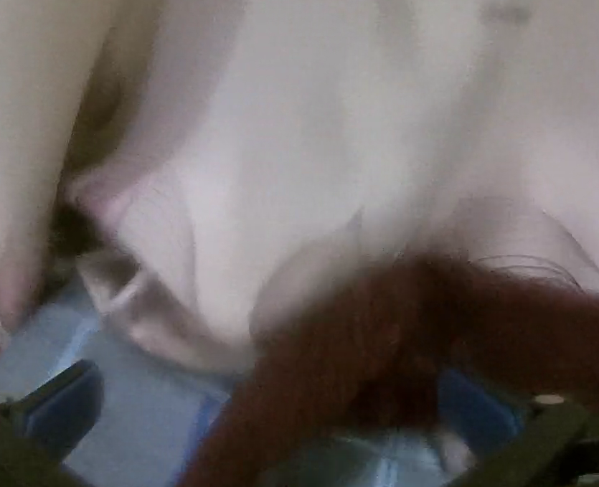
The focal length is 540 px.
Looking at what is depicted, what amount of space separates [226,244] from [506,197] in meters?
0.18

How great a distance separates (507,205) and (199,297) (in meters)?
0.20

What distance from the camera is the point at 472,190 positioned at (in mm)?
326

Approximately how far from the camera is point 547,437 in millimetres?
81

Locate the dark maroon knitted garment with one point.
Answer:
(528,326)

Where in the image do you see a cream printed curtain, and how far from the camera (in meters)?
[277, 46], 0.248 meters

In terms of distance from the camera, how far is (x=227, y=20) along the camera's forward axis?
30.4 cm

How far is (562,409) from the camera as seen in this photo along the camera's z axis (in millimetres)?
92

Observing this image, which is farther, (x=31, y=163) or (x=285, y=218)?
(x=31, y=163)

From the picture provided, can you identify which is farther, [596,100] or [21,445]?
[596,100]

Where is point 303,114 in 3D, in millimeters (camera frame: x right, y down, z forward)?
(2, -56, 229)

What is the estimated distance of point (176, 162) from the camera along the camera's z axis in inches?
12.16

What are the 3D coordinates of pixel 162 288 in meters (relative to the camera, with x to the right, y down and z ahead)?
(-0.078, 0.026, 0.301)

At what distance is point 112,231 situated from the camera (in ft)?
1.03

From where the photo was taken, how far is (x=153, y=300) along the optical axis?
31.1 centimetres

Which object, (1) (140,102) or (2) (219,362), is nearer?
(2) (219,362)

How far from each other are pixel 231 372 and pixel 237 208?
0.326 feet

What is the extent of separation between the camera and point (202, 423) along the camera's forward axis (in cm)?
28.4

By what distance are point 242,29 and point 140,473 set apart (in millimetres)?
249
